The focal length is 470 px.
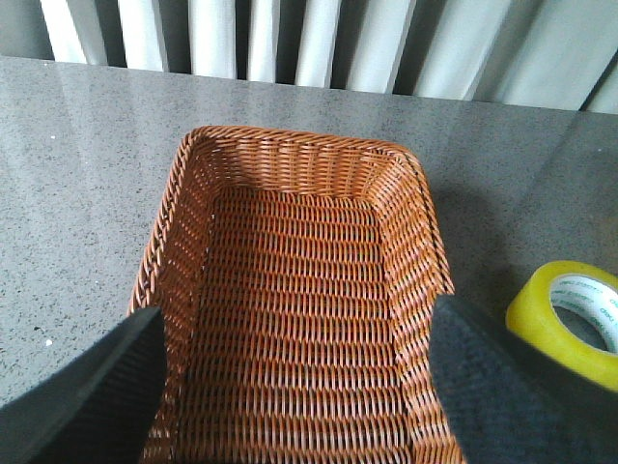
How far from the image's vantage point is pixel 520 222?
0.548m

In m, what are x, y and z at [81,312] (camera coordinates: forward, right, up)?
(0.399, -0.191, -0.085)

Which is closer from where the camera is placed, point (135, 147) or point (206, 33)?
point (135, 147)

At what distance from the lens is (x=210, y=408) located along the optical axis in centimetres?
34.7

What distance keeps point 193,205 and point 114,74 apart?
0.316 metres

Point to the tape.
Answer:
(569,320)

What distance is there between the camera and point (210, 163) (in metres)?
0.491

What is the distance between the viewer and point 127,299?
0.412 meters

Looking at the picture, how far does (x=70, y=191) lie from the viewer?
19.43 inches

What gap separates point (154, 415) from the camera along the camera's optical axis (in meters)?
0.101

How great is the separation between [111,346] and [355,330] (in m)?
0.337

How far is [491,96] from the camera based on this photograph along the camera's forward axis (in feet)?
2.416

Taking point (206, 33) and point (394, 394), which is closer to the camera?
point (394, 394)

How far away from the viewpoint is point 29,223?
0.460 metres

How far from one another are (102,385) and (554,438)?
69 millimetres

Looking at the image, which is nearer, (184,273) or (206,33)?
(184,273)

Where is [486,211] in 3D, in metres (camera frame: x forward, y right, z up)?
(0.556, 0.207, -0.001)

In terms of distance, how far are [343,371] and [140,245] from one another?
0.225m
